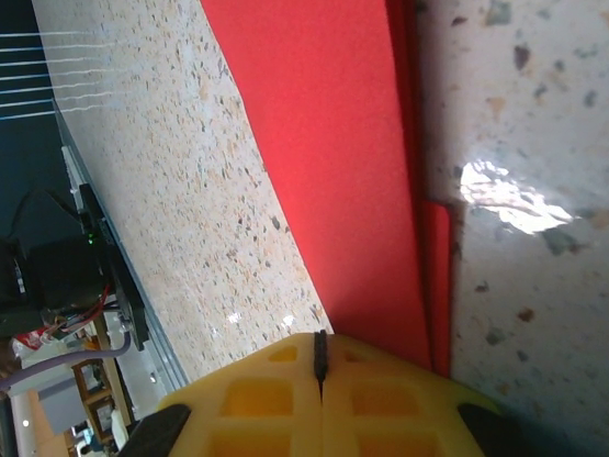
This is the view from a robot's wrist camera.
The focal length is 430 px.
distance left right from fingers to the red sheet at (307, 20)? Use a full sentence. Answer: The sideways correction needed to align the end effector with the red sheet is 3 millimetres left.
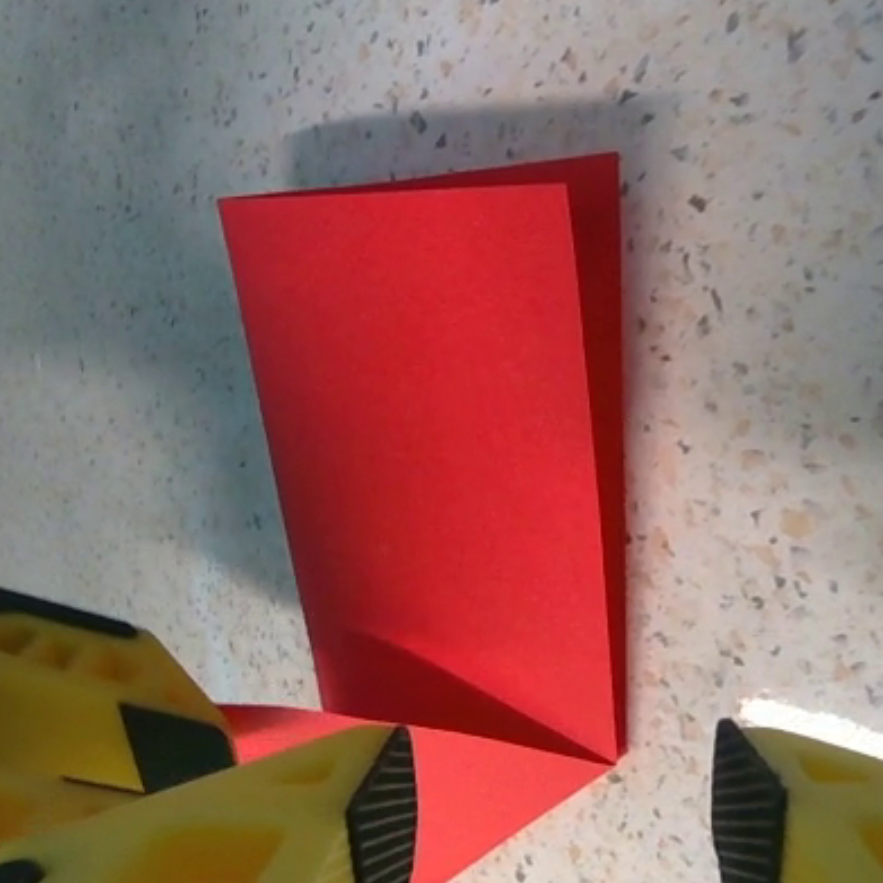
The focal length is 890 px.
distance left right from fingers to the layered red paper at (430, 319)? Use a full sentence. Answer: The sideways correction needed to align the end effector with the layered red paper is 24 millimetres left.
